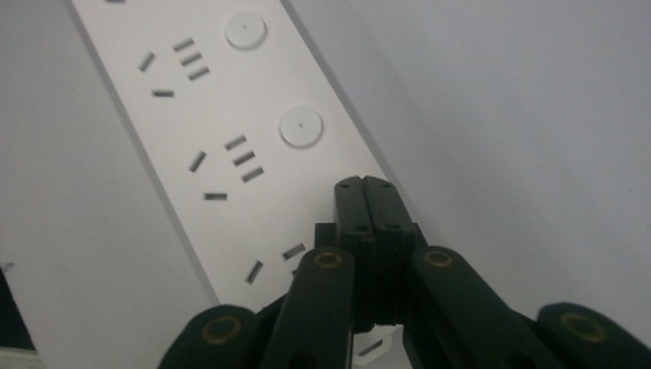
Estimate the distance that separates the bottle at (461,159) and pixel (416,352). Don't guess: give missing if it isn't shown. missing
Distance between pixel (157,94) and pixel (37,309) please about 10.2 cm
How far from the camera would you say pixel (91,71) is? about 15.2 cm
